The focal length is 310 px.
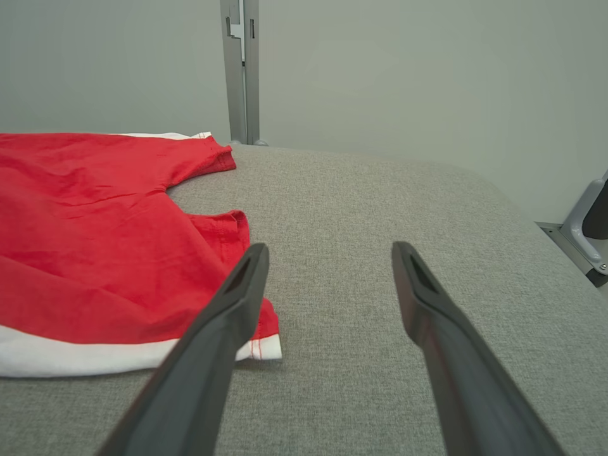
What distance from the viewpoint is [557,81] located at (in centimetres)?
65.1

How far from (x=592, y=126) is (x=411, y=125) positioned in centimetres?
44.5

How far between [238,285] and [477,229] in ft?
1.001

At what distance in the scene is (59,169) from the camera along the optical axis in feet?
1.026

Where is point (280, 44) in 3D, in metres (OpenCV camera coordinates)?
(-0.047, -0.386, 0.650)

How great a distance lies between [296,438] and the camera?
0.164 meters

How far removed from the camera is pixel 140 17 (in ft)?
2.042

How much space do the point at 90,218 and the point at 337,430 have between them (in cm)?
24.8

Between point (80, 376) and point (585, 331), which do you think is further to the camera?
point (585, 331)

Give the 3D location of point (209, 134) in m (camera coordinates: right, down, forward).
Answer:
(-0.135, -0.134, 0.454)

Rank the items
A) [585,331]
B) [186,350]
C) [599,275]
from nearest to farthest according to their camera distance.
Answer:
[186,350] < [585,331] < [599,275]

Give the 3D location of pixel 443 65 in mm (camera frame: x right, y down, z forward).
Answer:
(301, -351, 651)

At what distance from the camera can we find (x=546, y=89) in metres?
0.664

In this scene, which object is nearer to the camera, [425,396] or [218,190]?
[425,396]

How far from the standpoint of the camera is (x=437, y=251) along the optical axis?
279mm

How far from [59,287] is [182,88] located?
2.052 feet

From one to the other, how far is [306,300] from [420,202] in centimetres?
19.8

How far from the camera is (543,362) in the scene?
20.2 cm

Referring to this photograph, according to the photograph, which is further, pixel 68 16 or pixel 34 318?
pixel 68 16

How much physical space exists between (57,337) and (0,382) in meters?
0.037

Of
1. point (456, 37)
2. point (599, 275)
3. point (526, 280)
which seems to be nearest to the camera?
point (526, 280)

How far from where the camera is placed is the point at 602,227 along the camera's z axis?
38.22 inches

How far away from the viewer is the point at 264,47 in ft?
2.148
